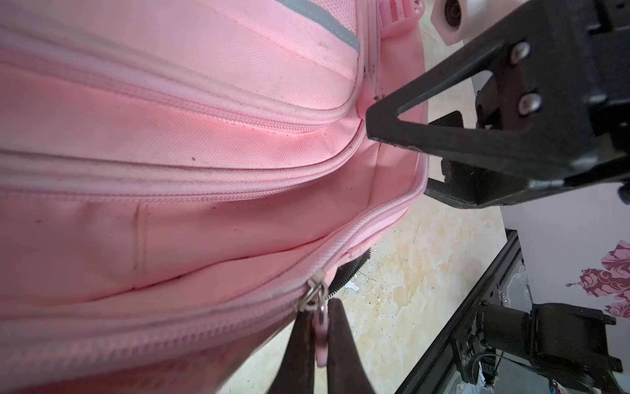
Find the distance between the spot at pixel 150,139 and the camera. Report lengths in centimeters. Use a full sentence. Relative to the camera, the spot at pixel 150,139 sits at a depth of 7.3 cm.
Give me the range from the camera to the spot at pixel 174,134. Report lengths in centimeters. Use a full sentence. The spot at pixel 174,134 is at a depth of 7.7 cm.
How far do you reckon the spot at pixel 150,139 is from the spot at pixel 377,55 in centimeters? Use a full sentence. distance from the spot at pixel 150,139 to the spot at pixel 377,55 is roughly 15.0 cm
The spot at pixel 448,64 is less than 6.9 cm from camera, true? no
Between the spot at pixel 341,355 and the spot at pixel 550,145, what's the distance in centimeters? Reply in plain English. Straight-line distance, the spot at pixel 341,355 to the spot at pixel 550,145: 9.2 cm.
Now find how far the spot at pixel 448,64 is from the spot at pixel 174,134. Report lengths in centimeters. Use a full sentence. The segment joining the spot at pixel 174,134 and the spot at pixel 448,64 has a length of 11.2 cm.
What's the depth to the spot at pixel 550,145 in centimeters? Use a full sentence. The range from the camera to the spot at pixel 550,145 is 7.3 cm.
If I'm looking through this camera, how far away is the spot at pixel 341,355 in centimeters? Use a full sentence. The scene depth at the spot at pixel 341,355 is 6.4 cm.
